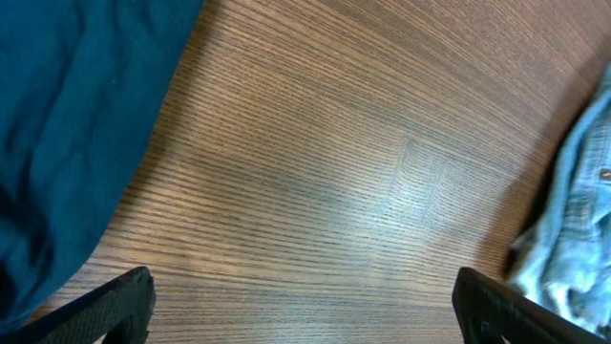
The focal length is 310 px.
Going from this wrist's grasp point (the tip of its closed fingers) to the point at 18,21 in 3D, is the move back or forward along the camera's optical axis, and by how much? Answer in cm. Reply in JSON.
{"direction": "back", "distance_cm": 2.1}

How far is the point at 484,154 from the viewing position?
0.728ft

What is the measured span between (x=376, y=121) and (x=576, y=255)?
21.6 centimetres

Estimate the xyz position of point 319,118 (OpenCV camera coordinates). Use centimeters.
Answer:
(0.7, -2.7, 15.5)

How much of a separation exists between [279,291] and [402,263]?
85 millimetres

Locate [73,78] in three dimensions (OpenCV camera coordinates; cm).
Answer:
(-6.4, -2.6, 8.4)

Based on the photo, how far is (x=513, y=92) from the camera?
227 mm

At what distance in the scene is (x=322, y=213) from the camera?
0.164 m

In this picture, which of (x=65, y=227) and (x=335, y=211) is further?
(x=335, y=211)

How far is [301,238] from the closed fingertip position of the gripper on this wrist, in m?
0.065

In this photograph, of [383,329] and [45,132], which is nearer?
[45,132]

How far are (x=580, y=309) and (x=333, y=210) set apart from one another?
0.265m

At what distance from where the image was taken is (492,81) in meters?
0.214

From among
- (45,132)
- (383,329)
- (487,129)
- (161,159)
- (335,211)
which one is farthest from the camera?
(487,129)

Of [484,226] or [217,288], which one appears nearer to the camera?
[217,288]

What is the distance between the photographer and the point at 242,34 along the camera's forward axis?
0.133m

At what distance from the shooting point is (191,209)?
133 millimetres

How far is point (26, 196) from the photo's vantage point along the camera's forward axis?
8.5 cm

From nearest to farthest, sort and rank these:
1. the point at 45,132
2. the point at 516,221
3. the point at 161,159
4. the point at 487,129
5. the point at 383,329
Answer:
the point at 45,132
the point at 161,159
the point at 383,329
the point at 487,129
the point at 516,221

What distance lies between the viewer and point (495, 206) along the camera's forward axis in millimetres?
237

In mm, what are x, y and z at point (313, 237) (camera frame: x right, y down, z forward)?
(4, 34, 163)

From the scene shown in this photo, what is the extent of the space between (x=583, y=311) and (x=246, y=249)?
30.7cm

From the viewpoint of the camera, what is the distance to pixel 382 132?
0.175 metres

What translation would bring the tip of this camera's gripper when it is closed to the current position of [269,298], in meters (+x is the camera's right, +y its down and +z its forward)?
(-0.017, 0.030, 0.061)

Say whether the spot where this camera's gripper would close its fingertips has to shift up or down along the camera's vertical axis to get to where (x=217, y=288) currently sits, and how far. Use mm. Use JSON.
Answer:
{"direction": "down", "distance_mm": 19}

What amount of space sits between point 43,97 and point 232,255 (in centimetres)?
9.3

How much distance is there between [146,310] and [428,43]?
19.1cm
